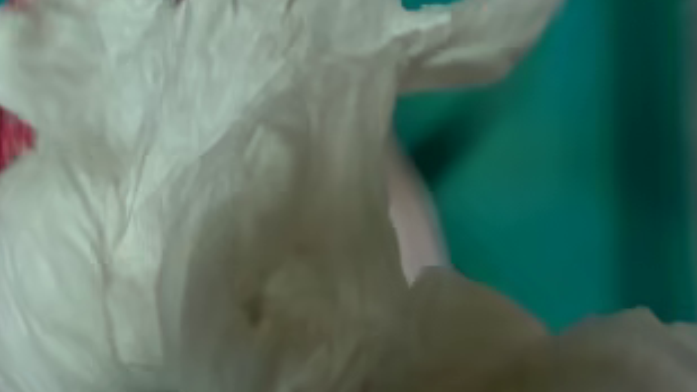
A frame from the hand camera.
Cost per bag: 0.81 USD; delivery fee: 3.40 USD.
Input: What is the depth value of the point at (217, 266)? Report lengths in cm.
Output: 11.0
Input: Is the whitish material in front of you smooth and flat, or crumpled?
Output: The whitish material is crumpled.
Input: What is the depth value of the point at (643, 91)? Report lengths in cm.
Output: 19.5
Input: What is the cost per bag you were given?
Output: 0.81 USD
Input: Tell me the distance from the viewpoint to the spot at (188, 210). Report lengths in cm.
Output: 11.3
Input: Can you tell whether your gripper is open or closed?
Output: No, my gripper's jaws can't be made out clearly enough to tell whether it is open or closed.
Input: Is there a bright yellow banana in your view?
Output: No, there is no banana in view.
